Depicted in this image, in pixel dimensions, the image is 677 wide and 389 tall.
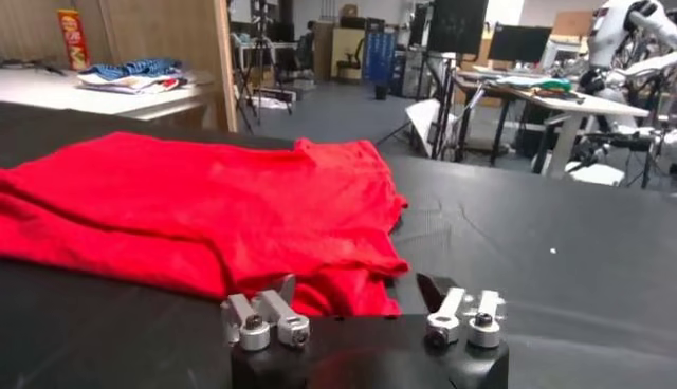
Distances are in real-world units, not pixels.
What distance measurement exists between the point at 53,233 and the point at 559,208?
1.884ft

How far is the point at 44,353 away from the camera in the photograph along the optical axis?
0.220 metres

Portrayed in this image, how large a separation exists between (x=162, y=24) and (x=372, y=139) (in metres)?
2.456

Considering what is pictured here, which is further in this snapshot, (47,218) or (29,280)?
(47,218)

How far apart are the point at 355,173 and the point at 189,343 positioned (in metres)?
0.313

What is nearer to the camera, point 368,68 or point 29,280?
point 29,280

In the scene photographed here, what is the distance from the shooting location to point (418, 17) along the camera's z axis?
279.6 cm

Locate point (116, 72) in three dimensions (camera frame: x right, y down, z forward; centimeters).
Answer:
(-66.8, -38.2, 102.9)

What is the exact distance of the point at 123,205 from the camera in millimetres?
364

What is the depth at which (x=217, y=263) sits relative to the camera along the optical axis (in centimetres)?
29.4

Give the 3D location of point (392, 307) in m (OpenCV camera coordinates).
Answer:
(0.040, 0.081, 0.263)

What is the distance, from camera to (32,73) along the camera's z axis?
3.916 feet

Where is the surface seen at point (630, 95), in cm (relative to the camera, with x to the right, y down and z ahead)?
(185.9, -67.0, 220.6)

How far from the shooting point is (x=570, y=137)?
56.59 inches

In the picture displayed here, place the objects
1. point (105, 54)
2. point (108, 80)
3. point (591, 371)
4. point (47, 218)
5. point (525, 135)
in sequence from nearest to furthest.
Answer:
point (591, 371) → point (47, 218) → point (108, 80) → point (105, 54) → point (525, 135)

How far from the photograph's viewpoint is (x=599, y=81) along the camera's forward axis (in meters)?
2.064

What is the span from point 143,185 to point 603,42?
108.03 inches

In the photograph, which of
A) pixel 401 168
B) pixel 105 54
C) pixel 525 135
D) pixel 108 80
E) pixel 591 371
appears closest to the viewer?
pixel 591 371

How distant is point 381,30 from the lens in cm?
674.0

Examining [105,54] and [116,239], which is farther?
[105,54]

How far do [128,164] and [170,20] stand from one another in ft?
4.089

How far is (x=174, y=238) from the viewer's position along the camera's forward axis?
321 mm

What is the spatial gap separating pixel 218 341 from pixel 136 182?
0.893 ft
